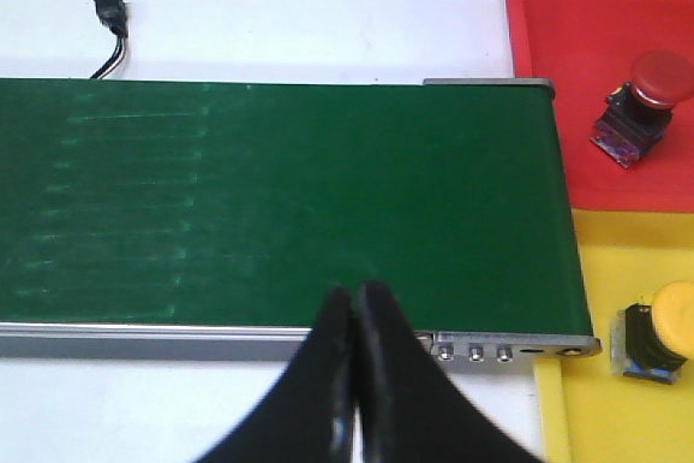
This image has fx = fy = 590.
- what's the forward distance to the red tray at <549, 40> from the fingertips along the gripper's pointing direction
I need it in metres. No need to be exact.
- That'd be 0.37 metres.
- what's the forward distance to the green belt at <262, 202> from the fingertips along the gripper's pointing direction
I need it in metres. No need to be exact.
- That'd be 0.19 metres.
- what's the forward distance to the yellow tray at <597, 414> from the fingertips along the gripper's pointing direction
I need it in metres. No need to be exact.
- That'd be 0.16 metres.
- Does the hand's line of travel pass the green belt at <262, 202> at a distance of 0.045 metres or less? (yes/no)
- No.
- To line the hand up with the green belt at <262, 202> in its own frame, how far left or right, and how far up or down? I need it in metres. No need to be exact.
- It's 0.05 metres left and 0.06 metres down.
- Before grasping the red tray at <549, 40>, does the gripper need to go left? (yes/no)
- No.
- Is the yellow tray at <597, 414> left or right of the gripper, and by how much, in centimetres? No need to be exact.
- Best guess: 13 centimetres right.
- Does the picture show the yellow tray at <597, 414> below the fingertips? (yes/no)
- Yes.
